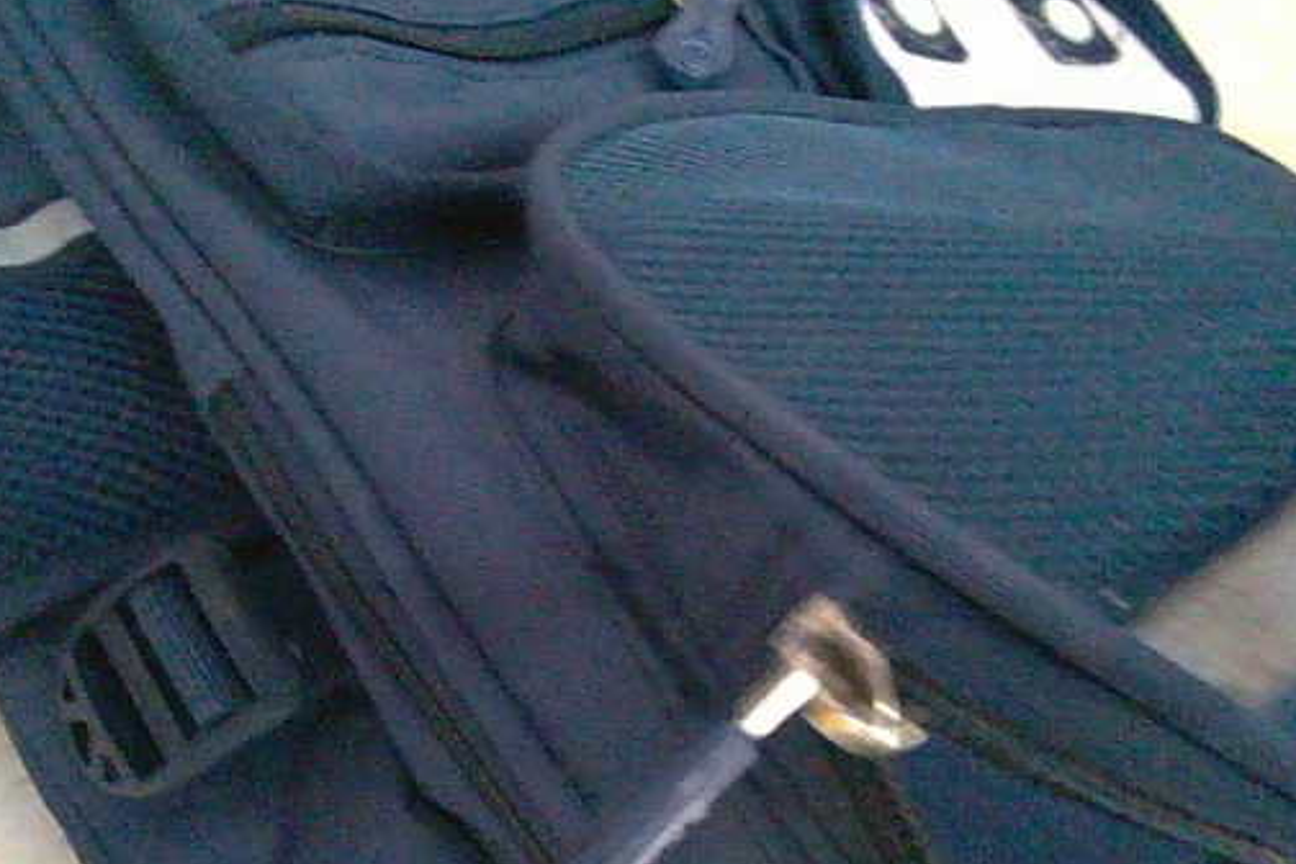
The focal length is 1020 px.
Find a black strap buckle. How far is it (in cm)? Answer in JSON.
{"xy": [207, 651], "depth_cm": 15.2}
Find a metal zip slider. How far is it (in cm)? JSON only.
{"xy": [700, 37], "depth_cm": 18.7}
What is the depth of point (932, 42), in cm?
21.1
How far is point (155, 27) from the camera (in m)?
0.150
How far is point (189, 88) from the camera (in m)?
0.147
